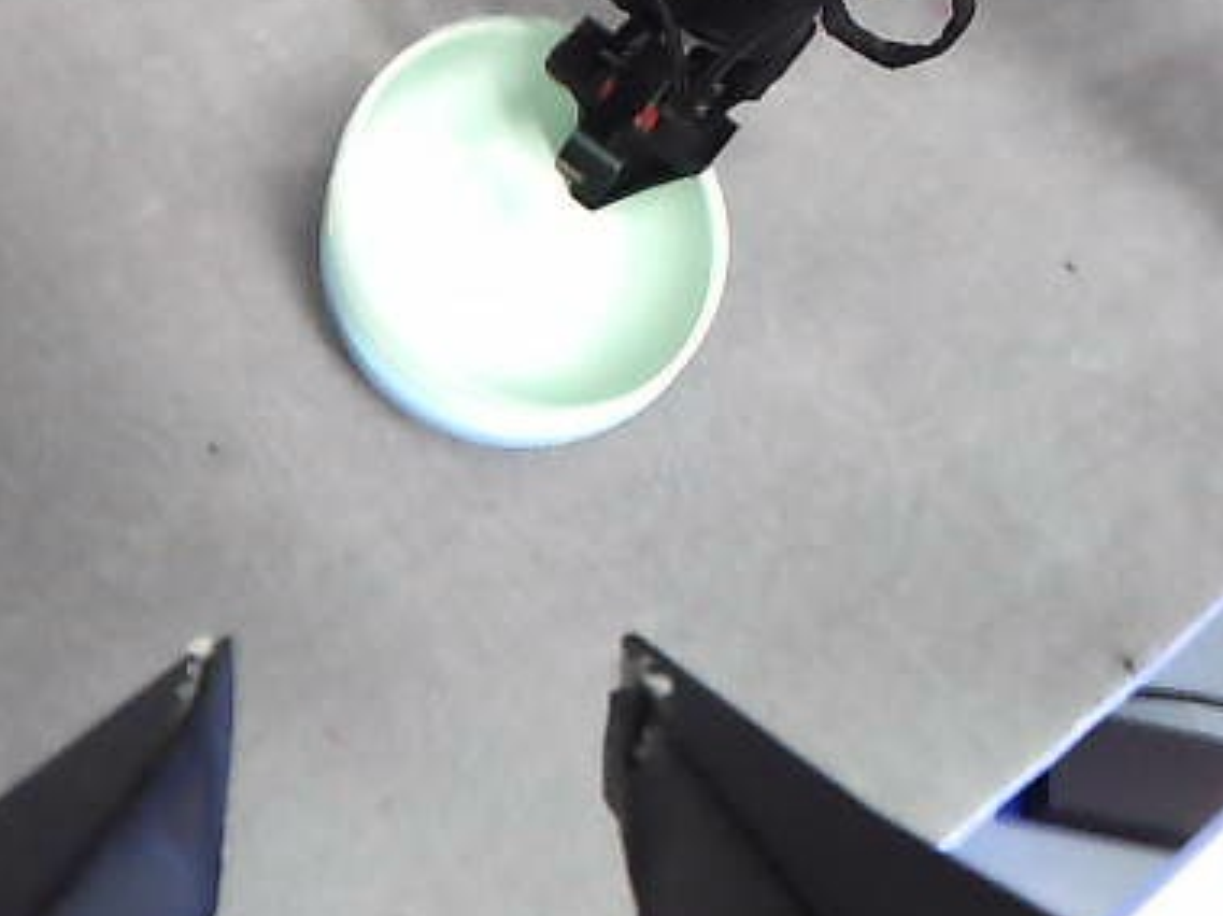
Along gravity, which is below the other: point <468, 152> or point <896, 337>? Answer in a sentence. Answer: Of point <468, 152> and point <896, 337>, point <896, 337> is lower.
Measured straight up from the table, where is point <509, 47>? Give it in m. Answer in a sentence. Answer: Relative to the table, the height of point <509, 47> is 0.070 meters.
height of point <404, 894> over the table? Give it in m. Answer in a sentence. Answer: Measured up from the table, point <404, 894> is at 0.000 meters.
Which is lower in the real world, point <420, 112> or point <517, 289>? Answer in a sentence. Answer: The one that's lower is point <517, 289>.
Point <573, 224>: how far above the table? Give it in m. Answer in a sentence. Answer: Point <573, 224> is 0.036 meters above the table.
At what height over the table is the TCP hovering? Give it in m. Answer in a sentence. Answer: The tool tip's height over the table is 0.353 meters.
